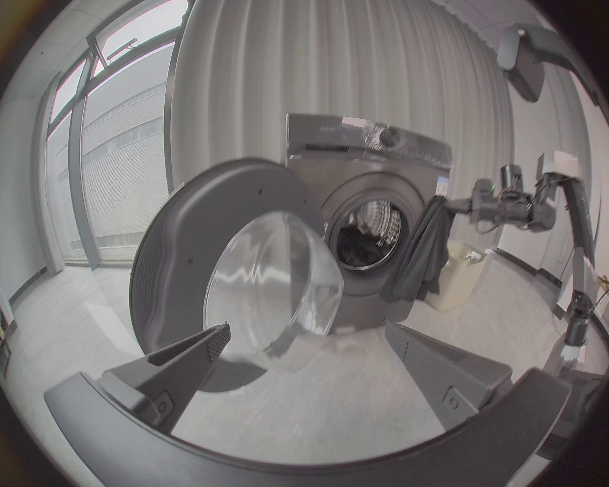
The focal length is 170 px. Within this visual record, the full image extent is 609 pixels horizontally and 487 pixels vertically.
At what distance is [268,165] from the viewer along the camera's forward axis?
8.79 inches

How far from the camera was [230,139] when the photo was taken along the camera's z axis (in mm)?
758

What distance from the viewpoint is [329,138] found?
0.383m

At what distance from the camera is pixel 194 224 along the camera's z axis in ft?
0.487

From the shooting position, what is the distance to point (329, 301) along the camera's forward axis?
0.363 m

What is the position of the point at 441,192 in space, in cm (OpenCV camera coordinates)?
(50.0, -18.3, 47.6)

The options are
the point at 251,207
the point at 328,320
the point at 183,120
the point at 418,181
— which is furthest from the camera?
the point at 183,120

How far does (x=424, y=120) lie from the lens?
0.822 metres

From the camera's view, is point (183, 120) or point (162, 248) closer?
point (162, 248)

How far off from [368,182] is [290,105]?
68.2cm

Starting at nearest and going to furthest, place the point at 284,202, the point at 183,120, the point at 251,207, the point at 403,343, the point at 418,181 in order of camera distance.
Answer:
1. the point at 403,343
2. the point at 251,207
3. the point at 284,202
4. the point at 418,181
5. the point at 183,120

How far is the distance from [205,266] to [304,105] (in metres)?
0.969

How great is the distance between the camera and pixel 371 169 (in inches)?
17.00

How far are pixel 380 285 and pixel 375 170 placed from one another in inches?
17.04

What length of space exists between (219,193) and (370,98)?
1.124 metres

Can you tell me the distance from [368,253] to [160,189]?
4.178 ft

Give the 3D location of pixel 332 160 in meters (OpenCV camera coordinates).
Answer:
(0.078, -0.224, 0.415)

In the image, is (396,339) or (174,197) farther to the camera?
(174,197)

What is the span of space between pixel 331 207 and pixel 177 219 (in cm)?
40.7

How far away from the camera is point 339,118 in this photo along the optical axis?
0.371 m

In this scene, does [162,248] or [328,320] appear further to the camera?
[328,320]

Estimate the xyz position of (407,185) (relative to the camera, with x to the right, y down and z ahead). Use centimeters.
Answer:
(33.4, -18.5, 46.3)

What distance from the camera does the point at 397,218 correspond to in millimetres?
569
